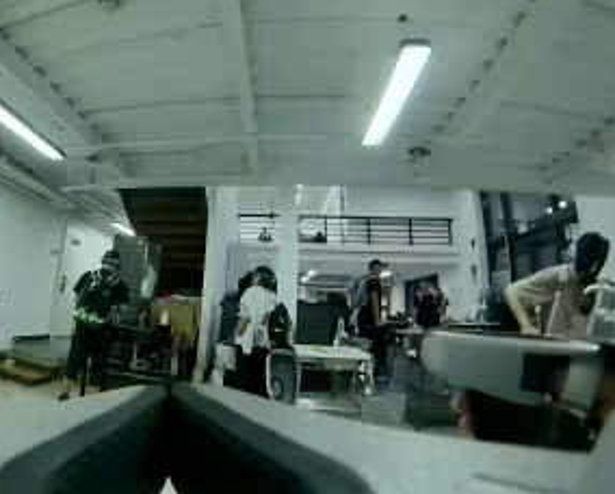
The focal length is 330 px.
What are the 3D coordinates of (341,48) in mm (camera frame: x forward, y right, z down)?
(2126, 308, -1321)

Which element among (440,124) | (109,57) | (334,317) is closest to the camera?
(109,57)

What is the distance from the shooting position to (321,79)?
7.956 ft

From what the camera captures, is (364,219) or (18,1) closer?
(18,1)

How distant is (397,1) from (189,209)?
3.53 metres

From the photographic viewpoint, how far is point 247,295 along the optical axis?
279.4 cm

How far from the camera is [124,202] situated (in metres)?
3.96

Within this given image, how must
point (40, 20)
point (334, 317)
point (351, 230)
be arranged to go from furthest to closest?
1. point (351, 230)
2. point (334, 317)
3. point (40, 20)

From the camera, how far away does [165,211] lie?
4.31 meters

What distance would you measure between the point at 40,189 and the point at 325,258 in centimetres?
446.4

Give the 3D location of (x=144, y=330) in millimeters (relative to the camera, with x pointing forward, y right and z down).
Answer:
(2906, -1547, 864)

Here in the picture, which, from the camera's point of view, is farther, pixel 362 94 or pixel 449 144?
pixel 449 144

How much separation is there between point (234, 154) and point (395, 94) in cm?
193.7

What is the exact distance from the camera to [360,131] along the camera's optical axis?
3235 millimetres

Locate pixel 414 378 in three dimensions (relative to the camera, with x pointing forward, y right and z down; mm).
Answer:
(3591, 1187, 1358)

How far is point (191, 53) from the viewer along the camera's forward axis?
1949mm

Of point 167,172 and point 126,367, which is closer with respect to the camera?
point 126,367

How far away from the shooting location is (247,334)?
2.66 meters

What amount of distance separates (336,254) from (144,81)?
4.09 meters

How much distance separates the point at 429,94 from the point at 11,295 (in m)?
5.17

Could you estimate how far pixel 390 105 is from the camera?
90.18 inches

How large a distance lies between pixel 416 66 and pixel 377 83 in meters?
0.66

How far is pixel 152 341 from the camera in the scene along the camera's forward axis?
293.7cm
